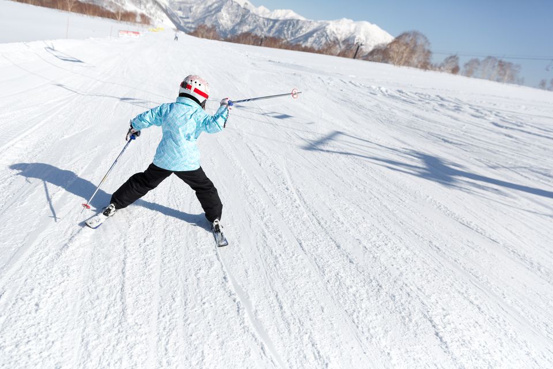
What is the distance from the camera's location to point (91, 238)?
256cm

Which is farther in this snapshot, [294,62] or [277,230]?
[294,62]

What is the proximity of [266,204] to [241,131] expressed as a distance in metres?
2.89

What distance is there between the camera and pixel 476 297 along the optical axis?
2.53m

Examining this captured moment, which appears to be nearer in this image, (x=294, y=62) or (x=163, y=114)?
(x=163, y=114)

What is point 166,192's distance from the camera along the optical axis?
350 centimetres

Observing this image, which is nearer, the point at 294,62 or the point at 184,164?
the point at 184,164

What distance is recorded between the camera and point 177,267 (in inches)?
94.2

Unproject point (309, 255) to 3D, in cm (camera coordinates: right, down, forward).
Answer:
(31, 66, 276)

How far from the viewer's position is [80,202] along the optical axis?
3074 millimetres

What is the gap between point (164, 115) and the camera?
259cm

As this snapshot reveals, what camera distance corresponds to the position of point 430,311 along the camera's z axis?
7.63 ft

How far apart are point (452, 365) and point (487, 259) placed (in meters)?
1.56

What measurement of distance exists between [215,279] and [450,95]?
12.4m

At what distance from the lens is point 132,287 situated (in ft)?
7.00

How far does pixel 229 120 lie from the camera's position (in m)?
6.56

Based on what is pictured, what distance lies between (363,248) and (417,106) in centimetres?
827

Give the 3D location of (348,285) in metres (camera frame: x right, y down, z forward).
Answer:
(0.60, 0.84, 2.47)

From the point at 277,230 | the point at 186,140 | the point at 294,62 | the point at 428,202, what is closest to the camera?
the point at 186,140

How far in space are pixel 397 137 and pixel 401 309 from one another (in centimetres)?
533

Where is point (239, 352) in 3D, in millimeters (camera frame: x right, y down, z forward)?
(-227, 1025, 1810)

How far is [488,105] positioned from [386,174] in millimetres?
8145

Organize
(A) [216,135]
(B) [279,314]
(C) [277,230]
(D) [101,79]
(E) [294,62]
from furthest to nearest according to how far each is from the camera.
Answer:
1. (E) [294,62]
2. (D) [101,79]
3. (A) [216,135]
4. (C) [277,230]
5. (B) [279,314]
